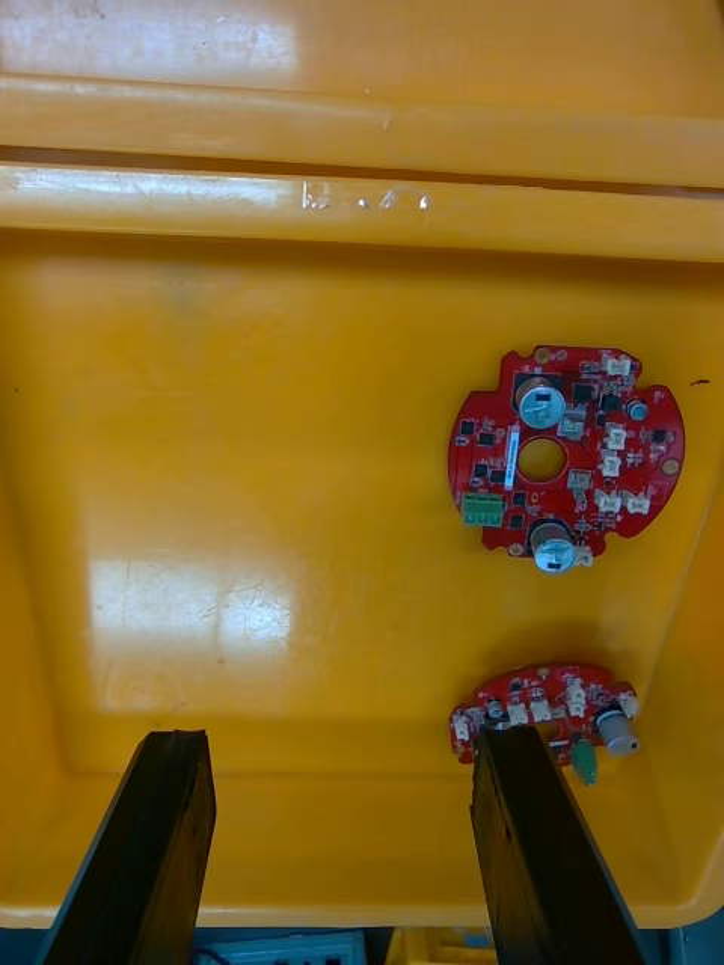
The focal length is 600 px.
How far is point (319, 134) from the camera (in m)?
0.142
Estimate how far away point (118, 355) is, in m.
0.226
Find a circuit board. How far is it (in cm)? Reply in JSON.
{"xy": [619, 454], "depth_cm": 23.1}
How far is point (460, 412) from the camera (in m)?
0.236
